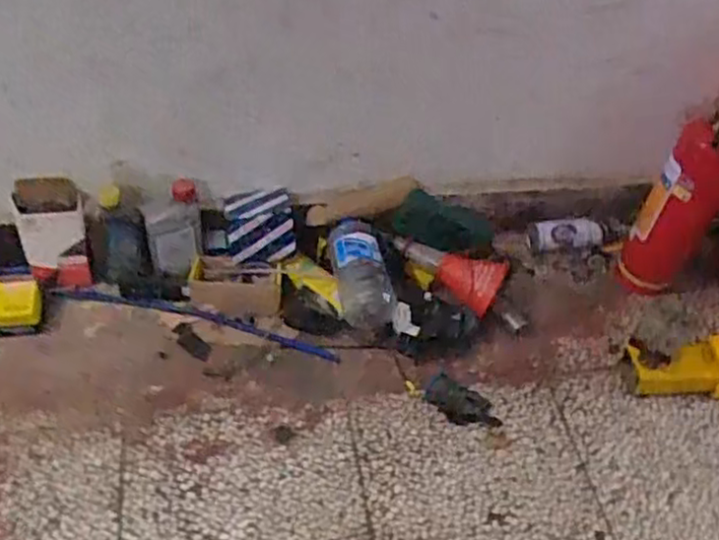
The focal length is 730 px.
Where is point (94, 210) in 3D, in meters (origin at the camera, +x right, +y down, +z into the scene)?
(-0.481, -0.108, 1.328)

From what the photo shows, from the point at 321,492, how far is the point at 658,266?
83.3 cm

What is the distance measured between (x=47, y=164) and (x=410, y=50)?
2.184 ft

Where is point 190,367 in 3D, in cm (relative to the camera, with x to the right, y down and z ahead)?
(-30.5, 17.5, 132.6)

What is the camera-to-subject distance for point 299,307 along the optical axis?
53.69 inches

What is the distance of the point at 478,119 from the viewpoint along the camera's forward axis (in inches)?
52.27

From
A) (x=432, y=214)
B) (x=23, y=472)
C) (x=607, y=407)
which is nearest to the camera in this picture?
(x=23, y=472)

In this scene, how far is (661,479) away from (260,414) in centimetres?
67.8

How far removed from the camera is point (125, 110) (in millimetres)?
1238

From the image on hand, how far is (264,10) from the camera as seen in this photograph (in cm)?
105.0

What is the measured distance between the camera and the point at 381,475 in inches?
46.89

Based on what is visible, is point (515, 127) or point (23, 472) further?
point (515, 127)

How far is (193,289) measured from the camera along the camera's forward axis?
135.9 centimetres

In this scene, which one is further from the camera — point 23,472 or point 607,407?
point 607,407

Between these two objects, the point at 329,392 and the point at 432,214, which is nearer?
the point at 329,392

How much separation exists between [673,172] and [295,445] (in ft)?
2.69

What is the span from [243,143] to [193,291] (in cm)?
29.2

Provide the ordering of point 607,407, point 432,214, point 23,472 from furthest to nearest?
point 432,214, point 607,407, point 23,472

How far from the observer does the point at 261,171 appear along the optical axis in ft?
4.39

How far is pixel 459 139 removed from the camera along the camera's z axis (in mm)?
1350

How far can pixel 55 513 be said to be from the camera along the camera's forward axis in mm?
1120

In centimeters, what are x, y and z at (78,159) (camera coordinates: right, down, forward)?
(-49.8, -19.6, 129.7)

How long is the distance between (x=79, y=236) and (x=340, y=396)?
56.1cm
